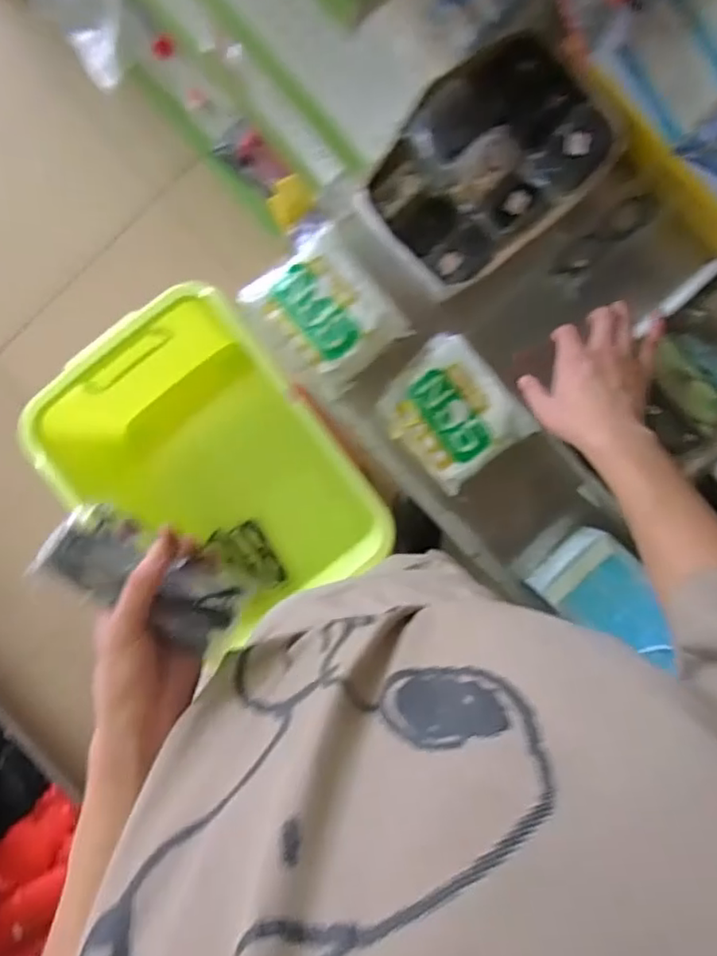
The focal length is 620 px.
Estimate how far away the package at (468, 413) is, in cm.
71.3
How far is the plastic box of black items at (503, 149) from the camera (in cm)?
70.8
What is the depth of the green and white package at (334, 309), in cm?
67.8
